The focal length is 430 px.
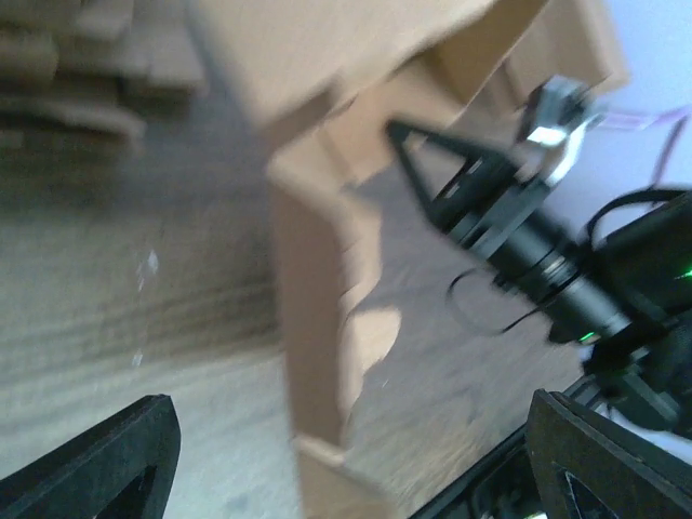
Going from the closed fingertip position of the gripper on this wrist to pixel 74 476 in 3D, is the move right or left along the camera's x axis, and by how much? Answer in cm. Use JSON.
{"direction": "left", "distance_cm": 4.2}

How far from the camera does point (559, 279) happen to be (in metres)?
0.277

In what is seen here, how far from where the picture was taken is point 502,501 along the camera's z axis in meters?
0.447

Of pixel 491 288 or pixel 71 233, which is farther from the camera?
pixel 491 288

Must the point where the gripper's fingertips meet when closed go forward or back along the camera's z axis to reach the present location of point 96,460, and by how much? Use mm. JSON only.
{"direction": "back", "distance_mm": 27}

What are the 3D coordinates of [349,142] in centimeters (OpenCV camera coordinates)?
(0.0, -8.2, 28.8)

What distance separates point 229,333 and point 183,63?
0.196 m

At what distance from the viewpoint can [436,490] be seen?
1.355 feet

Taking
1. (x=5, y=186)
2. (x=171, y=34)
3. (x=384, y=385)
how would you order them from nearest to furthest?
(x=5, y=186) < (x=171, y=34) < (x=384, y=385)

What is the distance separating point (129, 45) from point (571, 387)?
2.255 feet

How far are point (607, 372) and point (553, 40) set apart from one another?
17.78 inches

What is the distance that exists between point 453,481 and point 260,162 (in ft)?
1.203

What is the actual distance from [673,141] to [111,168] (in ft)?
2.286

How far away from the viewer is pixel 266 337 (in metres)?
0.326

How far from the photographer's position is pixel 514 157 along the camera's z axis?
266mm

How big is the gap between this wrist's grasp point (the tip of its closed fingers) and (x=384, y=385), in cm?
31.1

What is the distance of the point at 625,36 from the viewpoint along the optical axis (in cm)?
61.4

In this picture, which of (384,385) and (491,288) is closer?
(384,385)

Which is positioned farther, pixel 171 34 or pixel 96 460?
pixel 171 34

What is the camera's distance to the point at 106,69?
0.259 m

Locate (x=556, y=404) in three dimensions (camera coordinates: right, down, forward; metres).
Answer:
(0.041, 0.028, 0.084)

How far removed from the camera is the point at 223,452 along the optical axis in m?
0.288

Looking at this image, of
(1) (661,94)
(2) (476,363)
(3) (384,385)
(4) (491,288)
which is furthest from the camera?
(1) (661,94)

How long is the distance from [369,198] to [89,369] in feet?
0.923

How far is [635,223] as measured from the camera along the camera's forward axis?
0.253 metres

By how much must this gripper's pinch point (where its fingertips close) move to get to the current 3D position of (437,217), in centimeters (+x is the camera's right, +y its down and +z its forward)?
(5.6, -6.4, 18.0)

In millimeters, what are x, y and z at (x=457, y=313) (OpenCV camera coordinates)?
(124, 57, 488)
